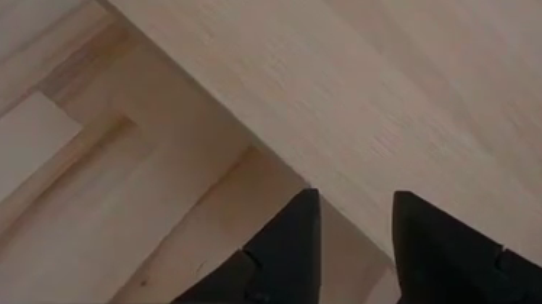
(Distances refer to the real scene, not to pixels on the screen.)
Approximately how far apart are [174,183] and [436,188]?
19.2cm

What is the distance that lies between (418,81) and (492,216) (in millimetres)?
74

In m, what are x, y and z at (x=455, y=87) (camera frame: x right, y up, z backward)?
(0.095, 0.033, -0.232)

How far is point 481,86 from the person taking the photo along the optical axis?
9.28 inches

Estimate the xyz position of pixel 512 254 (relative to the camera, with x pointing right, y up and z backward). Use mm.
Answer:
(37, -16, -69)

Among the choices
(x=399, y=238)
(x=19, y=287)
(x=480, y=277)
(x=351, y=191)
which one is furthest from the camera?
(x=19, y=287)

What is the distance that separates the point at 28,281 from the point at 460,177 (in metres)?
0.264

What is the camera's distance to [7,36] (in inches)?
13.60

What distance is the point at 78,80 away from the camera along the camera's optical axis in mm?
347

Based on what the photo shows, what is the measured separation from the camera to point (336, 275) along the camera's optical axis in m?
0.345

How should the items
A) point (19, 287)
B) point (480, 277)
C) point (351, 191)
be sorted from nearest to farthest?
point (480, 277), point (351, 191), point (19, 287)

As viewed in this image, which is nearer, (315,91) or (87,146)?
(315,91)

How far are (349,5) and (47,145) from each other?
8.83 inches

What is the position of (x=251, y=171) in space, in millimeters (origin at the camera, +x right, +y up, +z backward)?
(-14, -14, -354)

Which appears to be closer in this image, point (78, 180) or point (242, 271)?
point (242, 271)

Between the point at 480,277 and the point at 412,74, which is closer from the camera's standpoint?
the point at 480,277

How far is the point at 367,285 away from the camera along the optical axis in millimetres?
348

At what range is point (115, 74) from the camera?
0.354 m

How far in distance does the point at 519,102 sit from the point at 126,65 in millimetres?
270

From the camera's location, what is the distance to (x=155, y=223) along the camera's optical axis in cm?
33.0

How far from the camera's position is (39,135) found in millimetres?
331

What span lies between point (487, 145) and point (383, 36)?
0.076 metres

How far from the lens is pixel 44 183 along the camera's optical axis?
12.72 inches
